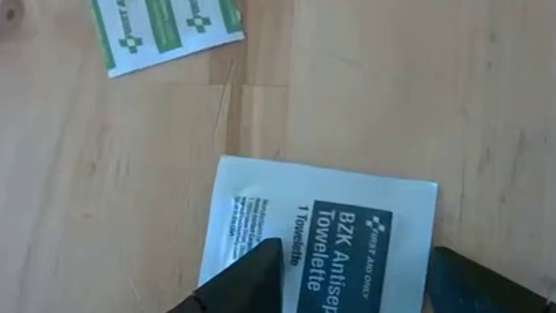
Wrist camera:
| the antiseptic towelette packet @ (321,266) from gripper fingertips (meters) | 0.01 |
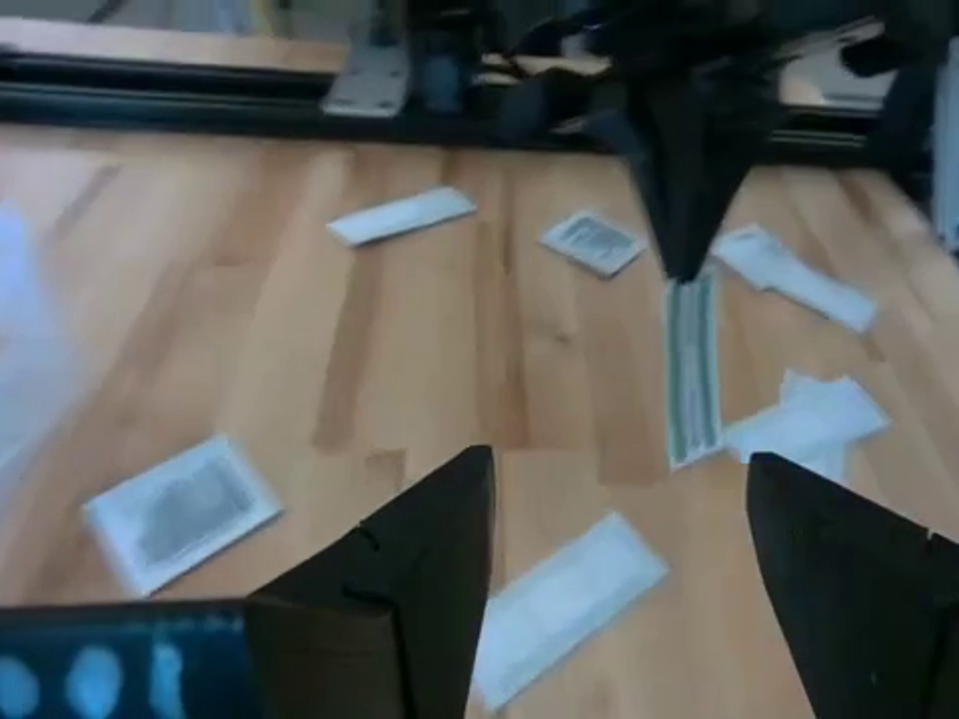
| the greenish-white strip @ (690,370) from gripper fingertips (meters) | 0.18 |
